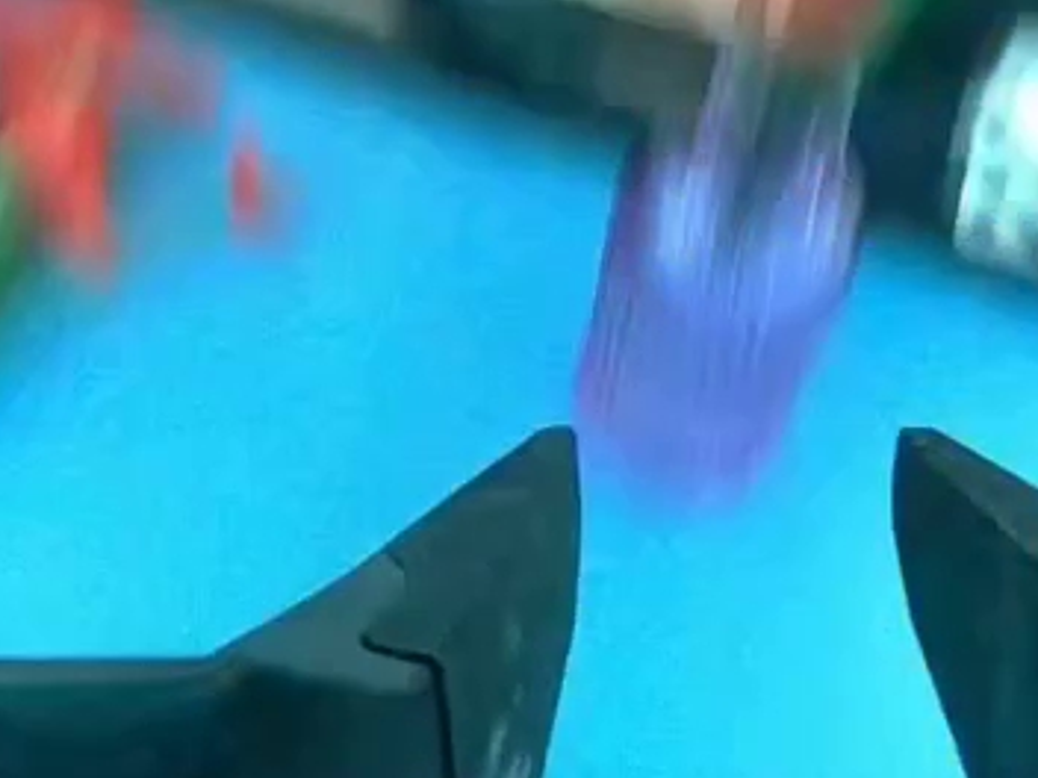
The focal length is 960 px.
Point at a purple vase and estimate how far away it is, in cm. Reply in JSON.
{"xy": [729, 260], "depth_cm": 21.2}
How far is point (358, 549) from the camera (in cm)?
25.4
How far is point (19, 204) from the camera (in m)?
0.28
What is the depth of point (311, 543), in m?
0.25
